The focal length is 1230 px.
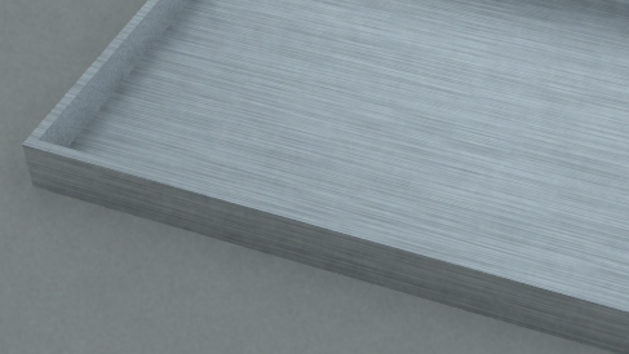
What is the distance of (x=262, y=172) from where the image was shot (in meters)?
0.297

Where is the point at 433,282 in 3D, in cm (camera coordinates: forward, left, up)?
(26.6, -2.6, -2.3)

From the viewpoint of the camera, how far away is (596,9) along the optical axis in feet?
1.121

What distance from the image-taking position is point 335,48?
33.2 cm

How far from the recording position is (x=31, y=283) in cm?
27.7

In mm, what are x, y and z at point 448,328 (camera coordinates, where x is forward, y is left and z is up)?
(264, -29, -33)

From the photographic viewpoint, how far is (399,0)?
0.347 m

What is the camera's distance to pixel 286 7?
346 mm

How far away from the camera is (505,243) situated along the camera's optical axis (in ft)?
0.911

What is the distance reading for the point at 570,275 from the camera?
270 millimetres

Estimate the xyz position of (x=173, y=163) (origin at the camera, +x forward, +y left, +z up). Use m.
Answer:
(0.300, 0.034, 0.003)

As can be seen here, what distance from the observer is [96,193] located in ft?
0.959
